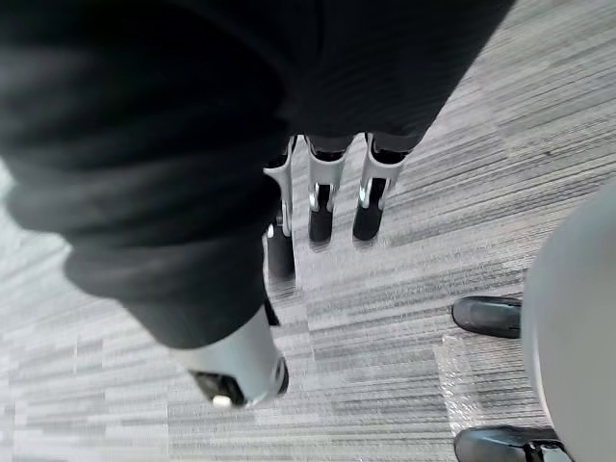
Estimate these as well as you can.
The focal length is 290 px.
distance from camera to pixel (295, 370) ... 67 centimetres
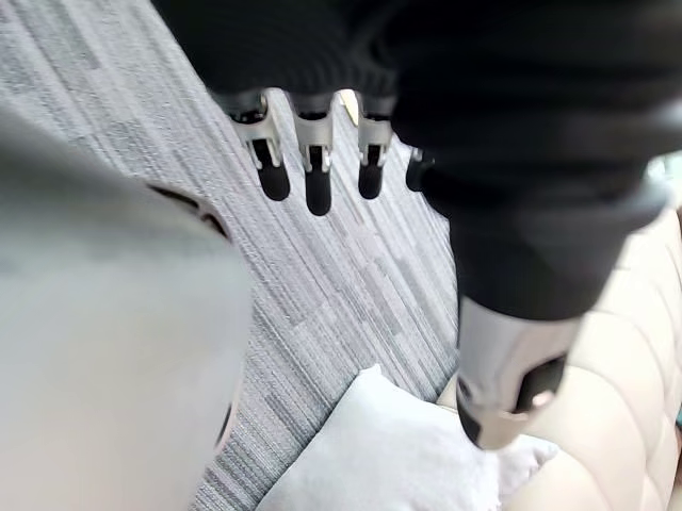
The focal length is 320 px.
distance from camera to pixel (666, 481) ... 82 centimetres
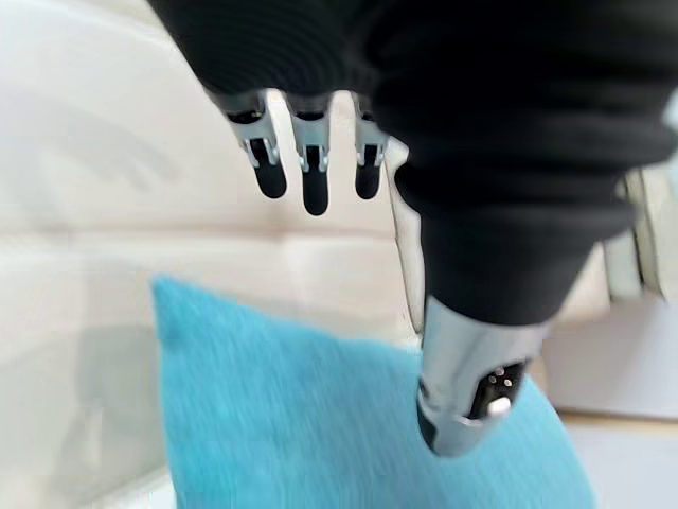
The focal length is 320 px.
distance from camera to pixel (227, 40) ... 6 centimetres
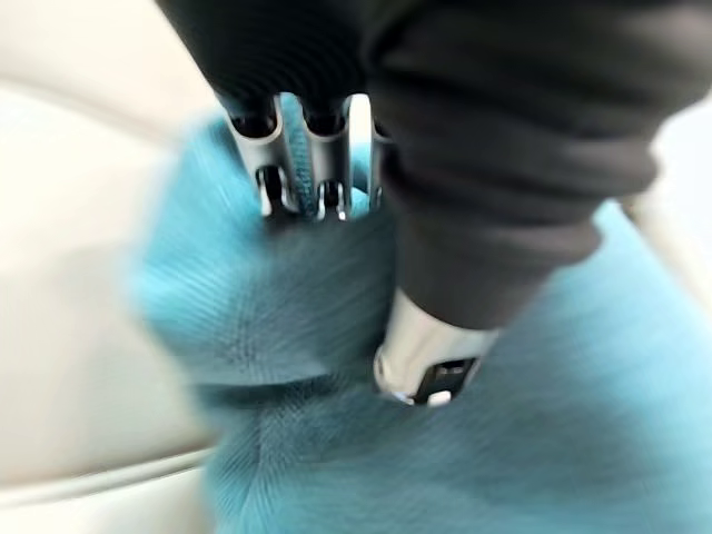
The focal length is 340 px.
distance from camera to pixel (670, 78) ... 5 centimetres
